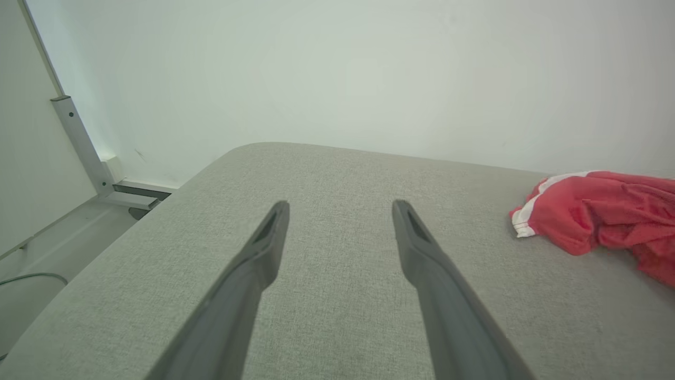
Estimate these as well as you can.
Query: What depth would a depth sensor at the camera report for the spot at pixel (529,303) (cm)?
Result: ~23.7 centimetres
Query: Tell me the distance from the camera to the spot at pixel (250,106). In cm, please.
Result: ~68.3 centimetres
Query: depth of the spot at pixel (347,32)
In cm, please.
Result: ~56.2 centimetres
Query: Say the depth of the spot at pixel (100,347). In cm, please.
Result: ~19.9 centimetres
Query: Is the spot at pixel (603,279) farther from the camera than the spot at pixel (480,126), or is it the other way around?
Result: The spot at pixel (480,126)
